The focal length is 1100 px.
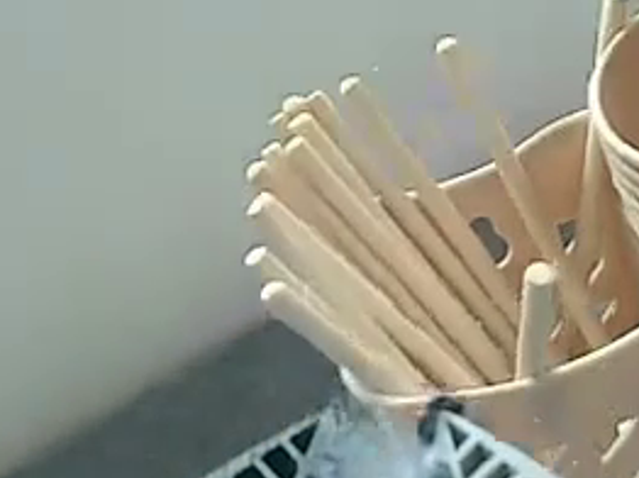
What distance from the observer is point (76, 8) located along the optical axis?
0.41 meters

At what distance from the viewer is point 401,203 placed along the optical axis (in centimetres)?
26.5

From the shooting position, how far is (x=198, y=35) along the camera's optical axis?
0.44 m

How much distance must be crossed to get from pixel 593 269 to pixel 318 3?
0.699 ft

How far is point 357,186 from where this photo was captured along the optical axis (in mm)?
255

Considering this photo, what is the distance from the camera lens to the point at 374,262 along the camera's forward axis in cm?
25.6

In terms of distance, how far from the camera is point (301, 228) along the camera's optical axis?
23.0 cm

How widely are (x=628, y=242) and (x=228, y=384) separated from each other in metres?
0.27

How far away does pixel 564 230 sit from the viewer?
280mm

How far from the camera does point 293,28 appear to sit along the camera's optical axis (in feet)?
1.49

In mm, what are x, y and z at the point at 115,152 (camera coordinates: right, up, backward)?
(-82, 35, -448)

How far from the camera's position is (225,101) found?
1.499ft

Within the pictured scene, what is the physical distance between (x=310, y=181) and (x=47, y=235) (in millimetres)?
233

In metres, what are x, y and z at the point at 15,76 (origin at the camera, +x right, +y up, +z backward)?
(-0.112, 0.060, -0.417)

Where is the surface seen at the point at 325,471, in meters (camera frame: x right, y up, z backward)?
(0.001, -0.027, -0.126)

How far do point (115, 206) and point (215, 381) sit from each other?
9.3 centimetres
